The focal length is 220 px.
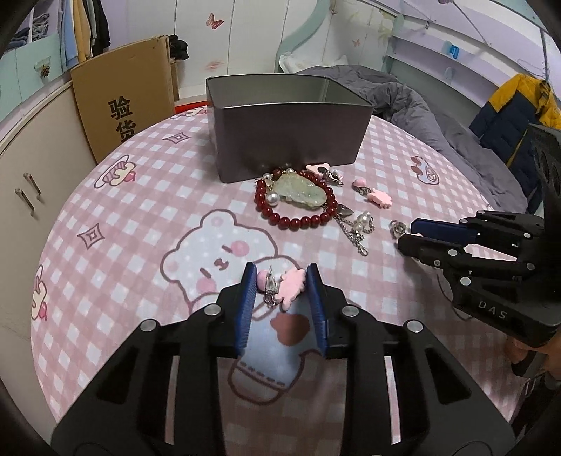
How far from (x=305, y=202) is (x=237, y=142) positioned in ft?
0.224

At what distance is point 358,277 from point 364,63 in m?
2.205

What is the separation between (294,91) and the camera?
0.223 meters

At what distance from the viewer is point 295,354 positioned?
0.100 m

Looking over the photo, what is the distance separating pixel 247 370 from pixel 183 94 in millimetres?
1515

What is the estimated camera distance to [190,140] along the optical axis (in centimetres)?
21.4

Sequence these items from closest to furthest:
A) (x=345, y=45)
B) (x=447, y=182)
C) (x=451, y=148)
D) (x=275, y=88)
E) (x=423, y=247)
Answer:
1. (x=423, y=247)
2. (x=275, y=88)
3. (x=447, y=182)
4. (x=451, y=148)
5. (x=345, y=45)

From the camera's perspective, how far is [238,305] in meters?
0.084

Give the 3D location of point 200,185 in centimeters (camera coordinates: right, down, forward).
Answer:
(-6.9, -2.6, 17.2)

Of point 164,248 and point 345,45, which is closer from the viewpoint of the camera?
point 164,248

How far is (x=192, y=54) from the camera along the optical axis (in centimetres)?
110.0

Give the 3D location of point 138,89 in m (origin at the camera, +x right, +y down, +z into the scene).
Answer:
(-0.595, -0.526, 0.633)

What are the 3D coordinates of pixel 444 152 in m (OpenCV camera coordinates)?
(0.587, -0.233, 0.595)

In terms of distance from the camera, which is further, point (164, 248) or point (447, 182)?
point (447, 182)

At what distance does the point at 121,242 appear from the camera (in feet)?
0.416

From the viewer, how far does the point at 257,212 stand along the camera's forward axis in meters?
0.161

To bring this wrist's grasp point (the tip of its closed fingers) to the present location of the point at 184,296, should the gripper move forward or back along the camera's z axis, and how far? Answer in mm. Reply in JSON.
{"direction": "back", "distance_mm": 18}

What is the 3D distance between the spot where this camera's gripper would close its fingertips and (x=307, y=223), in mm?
42

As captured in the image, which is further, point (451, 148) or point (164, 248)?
point (451, 148)

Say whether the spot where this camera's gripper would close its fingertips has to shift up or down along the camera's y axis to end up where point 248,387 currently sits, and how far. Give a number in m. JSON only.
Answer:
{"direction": "down", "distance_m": 0.052}

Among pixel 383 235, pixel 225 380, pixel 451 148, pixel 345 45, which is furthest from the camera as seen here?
pixel 345 45

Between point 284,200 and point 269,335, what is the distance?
103mm

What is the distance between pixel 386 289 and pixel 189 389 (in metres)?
0.131

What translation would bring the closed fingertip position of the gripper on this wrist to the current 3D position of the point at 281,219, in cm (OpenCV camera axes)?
(0.0, -3.3, 2.3)

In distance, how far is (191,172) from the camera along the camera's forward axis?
0.597 ft

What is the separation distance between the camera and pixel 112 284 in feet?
0.347

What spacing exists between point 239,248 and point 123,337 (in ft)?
0.323
